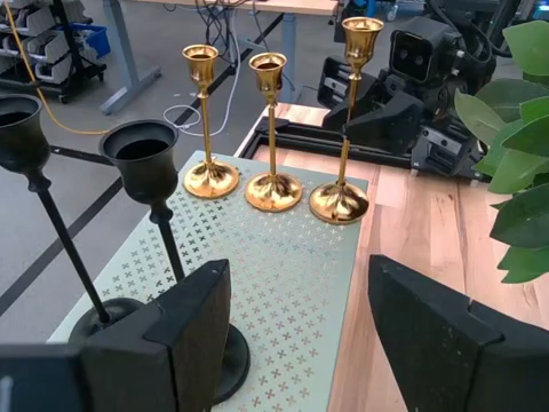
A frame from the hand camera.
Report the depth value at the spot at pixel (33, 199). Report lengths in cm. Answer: 190
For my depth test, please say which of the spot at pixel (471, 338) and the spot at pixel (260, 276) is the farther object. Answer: spot at pixel (260, 276)
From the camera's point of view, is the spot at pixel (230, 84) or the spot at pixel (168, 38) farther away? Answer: spot at pixel (168, 38)
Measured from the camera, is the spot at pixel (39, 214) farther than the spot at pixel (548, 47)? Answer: yep
